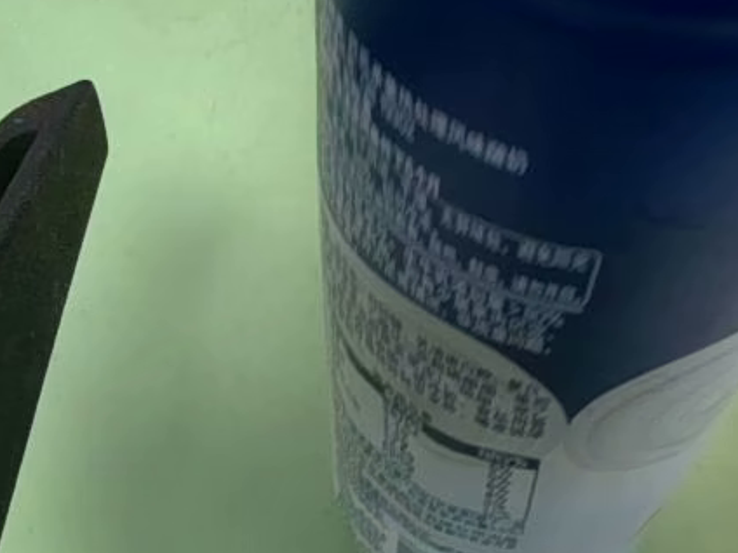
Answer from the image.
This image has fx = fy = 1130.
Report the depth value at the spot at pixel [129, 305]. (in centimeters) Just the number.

21.0

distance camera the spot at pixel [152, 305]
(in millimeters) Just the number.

210

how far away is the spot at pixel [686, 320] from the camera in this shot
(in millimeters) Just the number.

86

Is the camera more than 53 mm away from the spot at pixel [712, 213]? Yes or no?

Yes

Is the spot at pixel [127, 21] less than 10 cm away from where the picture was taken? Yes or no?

No

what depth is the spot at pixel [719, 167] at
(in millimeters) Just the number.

69

